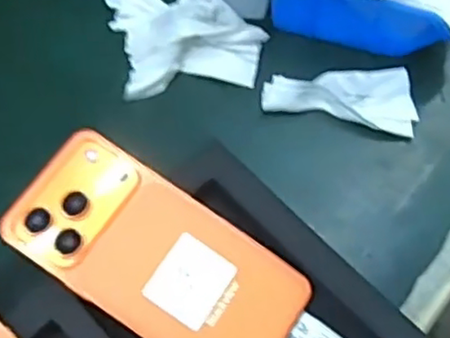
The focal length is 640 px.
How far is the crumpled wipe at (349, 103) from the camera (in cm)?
44.8
